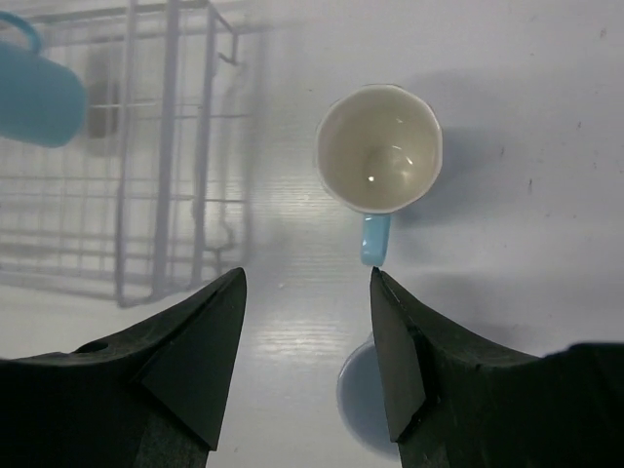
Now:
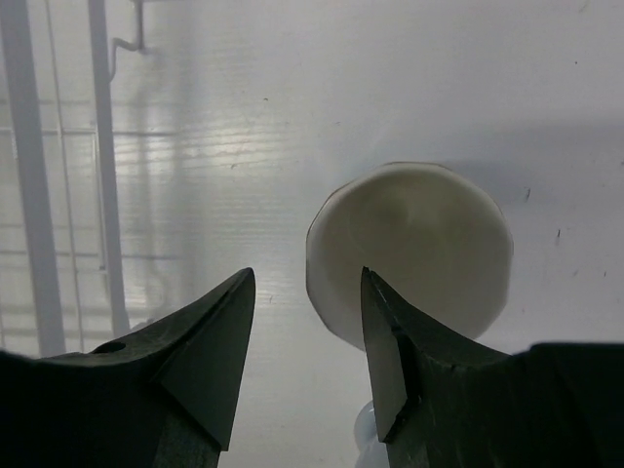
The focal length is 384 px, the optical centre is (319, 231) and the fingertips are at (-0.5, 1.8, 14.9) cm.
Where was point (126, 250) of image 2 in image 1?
[210, 196]
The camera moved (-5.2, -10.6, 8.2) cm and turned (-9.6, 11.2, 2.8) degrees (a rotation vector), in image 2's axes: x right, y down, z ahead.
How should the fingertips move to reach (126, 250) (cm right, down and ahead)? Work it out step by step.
Match in image 1: (210, 196)
Lens distortion: small
With the camera's turn undone = (210, 196) rotated by (9.6, -11.2, -2.8) degrees = (114, 132)
Shift in y = 132 - 250 = -118 px
Pixels from centre = 132 - 231 = -99 px
Depth = (focal length × move down - pixels from centre × move ahead) / shift = (384 × (-10.6) - (-99) × 8.2) / (-118) = (-4070.4 - (-811.8)) / (-118) = -3258.6 / (-118) = 27.6 cm
Right of the camera = (x - centre x) × depth / focal length = (126 - 319) × 27.6 / 384 = -13.9 cm
Down from the camera = (y - centre y) × depth / focal length = (250 - 231) × 27.6 / 384 = 1.4 cm
Offset = (right, down, depth) - fingertips = (-13.9, 1.4, 27.6) - (-0.5, 1.8, 14.9) = (-13.4, -0.4, 12.7) cm
Between the fingers? no
